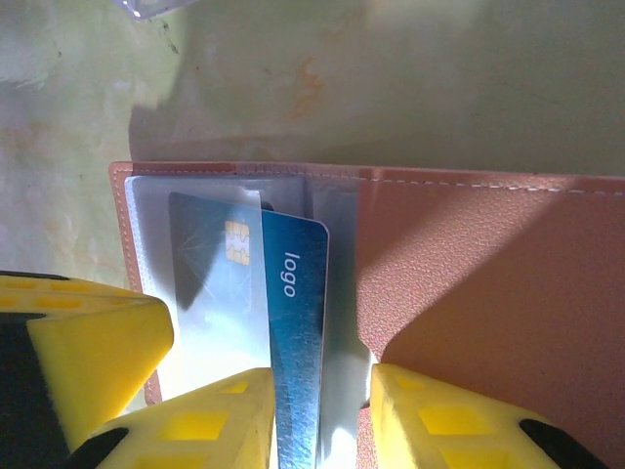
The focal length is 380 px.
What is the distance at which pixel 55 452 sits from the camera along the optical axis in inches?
3.32

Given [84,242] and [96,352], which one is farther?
[84,242]

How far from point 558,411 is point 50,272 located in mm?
227

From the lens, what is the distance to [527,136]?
73 mm

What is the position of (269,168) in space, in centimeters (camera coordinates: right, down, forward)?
(-1.3, -1.9, 10.7)

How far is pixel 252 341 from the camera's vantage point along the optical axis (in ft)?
0.35

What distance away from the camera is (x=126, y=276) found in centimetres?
16.0

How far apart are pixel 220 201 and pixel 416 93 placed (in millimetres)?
55

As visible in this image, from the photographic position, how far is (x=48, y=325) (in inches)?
3.22

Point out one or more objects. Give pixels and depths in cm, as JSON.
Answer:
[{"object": "blue credit card", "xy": [293, 293], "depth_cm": 9.3}, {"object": "bare leather panel", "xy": [469, 274], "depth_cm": 7.9}]

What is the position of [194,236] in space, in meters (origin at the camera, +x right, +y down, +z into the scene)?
(-0.035, 0.001, 0.109)

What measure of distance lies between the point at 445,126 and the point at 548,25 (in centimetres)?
2.4

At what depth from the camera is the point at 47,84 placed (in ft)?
0.52

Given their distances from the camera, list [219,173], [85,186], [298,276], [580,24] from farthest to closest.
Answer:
[85,186] > [219,173] > [298,276] > [580,24]

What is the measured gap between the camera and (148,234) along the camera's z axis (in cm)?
12.4

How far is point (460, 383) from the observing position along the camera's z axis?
8.4cm

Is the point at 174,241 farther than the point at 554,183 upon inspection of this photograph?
Yes

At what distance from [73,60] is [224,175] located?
9.1 cm
